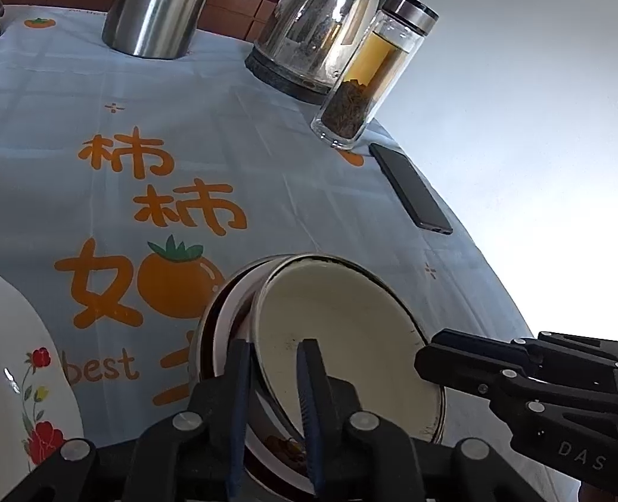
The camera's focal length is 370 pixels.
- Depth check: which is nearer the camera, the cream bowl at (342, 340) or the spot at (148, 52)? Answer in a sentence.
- Checking the cream bowl at (342, 340) against the spot at (148, 52), the one with less depth is the cream bowl at (342, 340).
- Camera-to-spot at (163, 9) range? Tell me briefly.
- The camera depth at the spot at (163, 9) is 360 mm.
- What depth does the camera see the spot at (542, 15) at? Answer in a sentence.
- Seen from the camera, the spot at (542, 15) lies at a depth of 1192 mm.
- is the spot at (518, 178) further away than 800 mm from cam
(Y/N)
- Y
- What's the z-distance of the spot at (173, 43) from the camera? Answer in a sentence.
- The range from the camera to the spot at (173, 43) is 409 mm.
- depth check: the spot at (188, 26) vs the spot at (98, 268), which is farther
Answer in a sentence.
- Comparing how far the spot at (188, 26) and the spot at (98, 268) are from the camera, the farther is the spot at (188, 26).
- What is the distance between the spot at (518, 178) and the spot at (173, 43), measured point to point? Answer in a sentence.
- A straight line from the spot at (518, 178) to the spot at (173, 43) would be 1493 mm long.
